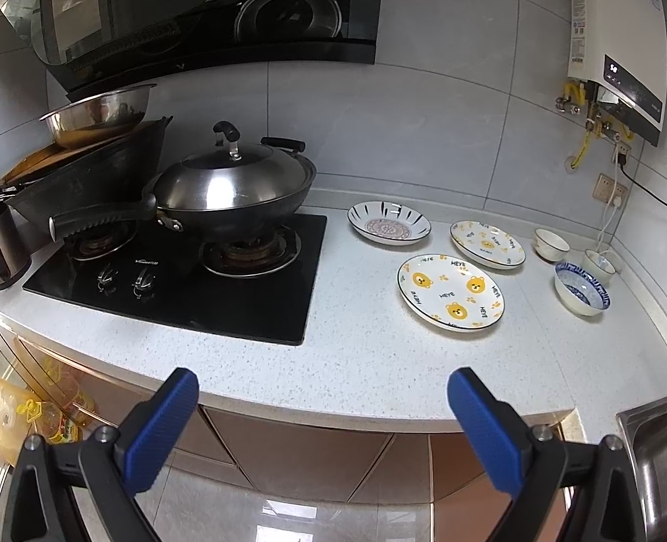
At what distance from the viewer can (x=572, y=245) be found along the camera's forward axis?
0.747 metres

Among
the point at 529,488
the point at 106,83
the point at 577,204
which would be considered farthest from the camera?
the point at 577,204

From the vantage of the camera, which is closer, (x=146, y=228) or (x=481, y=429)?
(x=481, y=429)

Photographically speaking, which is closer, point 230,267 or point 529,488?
point 529,488

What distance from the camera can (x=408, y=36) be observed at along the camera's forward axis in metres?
0.507

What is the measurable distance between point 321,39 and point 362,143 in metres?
0.272

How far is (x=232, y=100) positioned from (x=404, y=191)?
0.490 meters

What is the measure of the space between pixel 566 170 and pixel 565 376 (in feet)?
1.968

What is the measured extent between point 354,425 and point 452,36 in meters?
0.783

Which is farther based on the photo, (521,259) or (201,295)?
(521,259)

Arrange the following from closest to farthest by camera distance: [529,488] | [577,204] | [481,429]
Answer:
[529,488]
[481,429]
[577,204]

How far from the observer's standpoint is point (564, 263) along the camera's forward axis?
1.870 feet

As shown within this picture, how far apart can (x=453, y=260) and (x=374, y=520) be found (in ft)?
2.934

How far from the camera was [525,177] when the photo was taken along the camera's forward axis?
672 millimetres

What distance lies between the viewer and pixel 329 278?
533mm

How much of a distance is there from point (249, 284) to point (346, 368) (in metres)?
0.221

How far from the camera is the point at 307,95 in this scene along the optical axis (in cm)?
61.1

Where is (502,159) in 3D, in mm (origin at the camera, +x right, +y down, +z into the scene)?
(439, -291, 655)

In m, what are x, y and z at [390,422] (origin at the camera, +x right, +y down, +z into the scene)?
(0.071, 0.185, 0.331)

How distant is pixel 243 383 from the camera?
34.7 centimetres

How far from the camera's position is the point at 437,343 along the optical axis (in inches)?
16.73

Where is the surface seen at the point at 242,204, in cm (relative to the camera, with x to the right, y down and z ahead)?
(-12.8, -9.5, 40.7)

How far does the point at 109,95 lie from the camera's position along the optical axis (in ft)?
1.204
